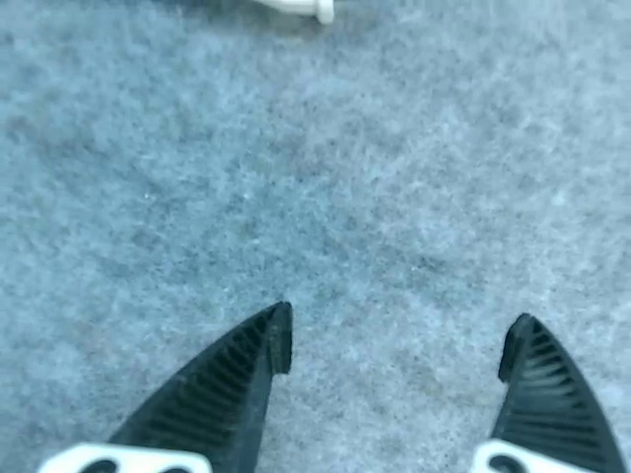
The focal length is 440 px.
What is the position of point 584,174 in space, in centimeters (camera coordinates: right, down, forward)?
(7.1, -1.7, 12.4)

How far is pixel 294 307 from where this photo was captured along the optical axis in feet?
0.405

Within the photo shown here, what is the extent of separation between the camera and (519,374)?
0.309 ft

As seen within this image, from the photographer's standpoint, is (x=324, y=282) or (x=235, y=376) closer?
(x=235, y=376)

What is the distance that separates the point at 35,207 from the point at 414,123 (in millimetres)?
103

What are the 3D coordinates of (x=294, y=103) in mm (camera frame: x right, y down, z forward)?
(-9, -35, 118)

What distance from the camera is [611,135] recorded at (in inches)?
4.84

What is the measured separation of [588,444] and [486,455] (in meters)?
0.020

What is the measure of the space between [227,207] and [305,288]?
31mm

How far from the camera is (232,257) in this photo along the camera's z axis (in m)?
0.121

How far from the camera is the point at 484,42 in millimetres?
119

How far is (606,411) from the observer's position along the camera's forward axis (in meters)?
0.132

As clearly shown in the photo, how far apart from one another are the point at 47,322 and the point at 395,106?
0.111 m

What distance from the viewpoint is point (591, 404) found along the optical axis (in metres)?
0.086

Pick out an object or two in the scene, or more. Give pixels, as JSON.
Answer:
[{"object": "white plug", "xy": [297, 7]}]

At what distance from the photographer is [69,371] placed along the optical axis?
0.122m

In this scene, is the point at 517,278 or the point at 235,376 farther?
the point at 517,278
